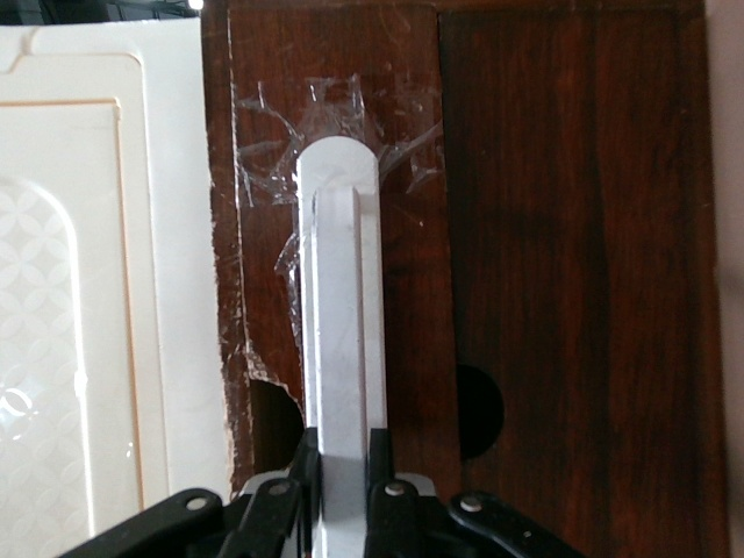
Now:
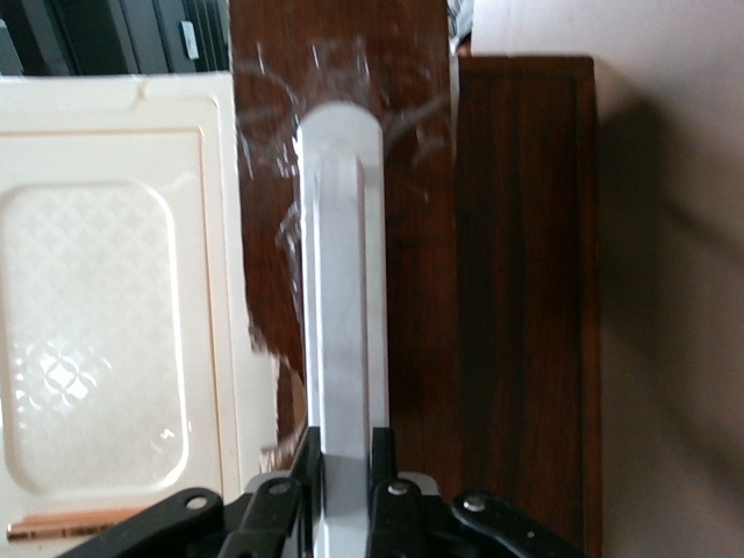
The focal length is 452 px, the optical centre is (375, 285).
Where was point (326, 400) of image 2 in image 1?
moved
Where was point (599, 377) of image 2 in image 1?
[725, 467]
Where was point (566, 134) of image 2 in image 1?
[666, 97]
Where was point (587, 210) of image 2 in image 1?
[700, 212]
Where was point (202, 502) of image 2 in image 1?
on the gripper
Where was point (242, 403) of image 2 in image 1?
hidden
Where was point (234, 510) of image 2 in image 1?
on the gripper
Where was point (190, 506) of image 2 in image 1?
on the gripper
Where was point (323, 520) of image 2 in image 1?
moved
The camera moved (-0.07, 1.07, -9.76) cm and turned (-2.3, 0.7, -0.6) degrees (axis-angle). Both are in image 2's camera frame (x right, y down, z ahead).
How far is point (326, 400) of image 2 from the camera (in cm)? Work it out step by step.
In image 1: it moved, so can't triangulate
Depth: about 14.1 cm
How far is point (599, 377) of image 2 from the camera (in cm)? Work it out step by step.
In image 1: (725, 467)
Lens distortion: small
With the camera's turn undone = (725, 467) rotated by (2.3, -0.7, 0.6) degrees = (709, 448)
Shift in x = 709 - 599 = 110 px
Pixels from centre = 709 - 375 = 334 px
Depth = (focal length * move right - pixels from centre * move ahead) / shift = (452 * (-0.07) - 334 * (-9.76)) / 110 = (-31.64 - (-3259.84)) / 110 = 3228.2 / 110 = 29.3 cm
